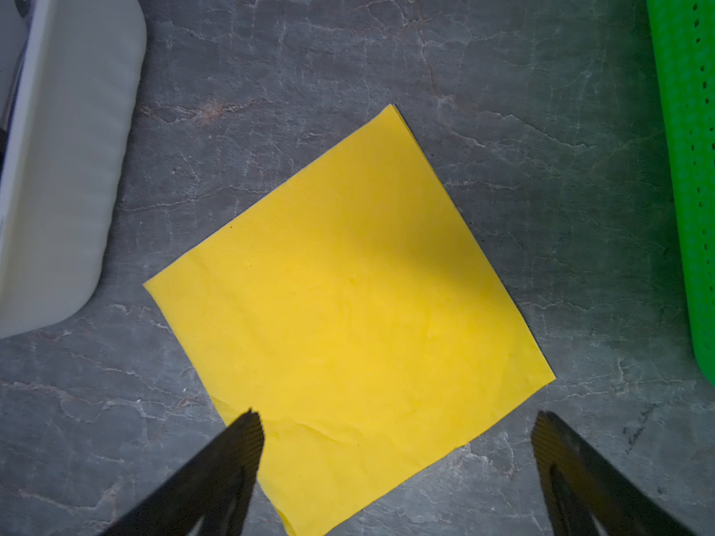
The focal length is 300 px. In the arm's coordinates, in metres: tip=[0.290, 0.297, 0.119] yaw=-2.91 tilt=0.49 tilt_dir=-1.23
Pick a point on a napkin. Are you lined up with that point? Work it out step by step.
Napkin: pixel (350, 313)
Spot straight below the gripper: (402, 344)
Offset right in the image ≈ -0.034 m
Offset up in the image ≈ 0.019 m
Image right, in the arm's axes = (cos(yaw), sin(yaw)) = (cos(-2.91), sin(-2.91)) = (-0.973, -0.230)
Image up, in the arm's axes = (-sin(yaw), cos(yaw)) = (0.230, -0.973)
Move = offset right * image right + offset up * image up = -0.034 * (-0.973, -0.230) + 0.019 * (0.230, -0.973) = (0.037, -0.011) m
Target = tip + move = (0.290, 0.297) + (0.037, -0.011) = (0.327, 0.286) m
Distance to move = sqrt(0.037^2 + (-0.011)^2) = 0.039 m
Lined up (within 0.02 m)? 0.039 >= 0.02, so no
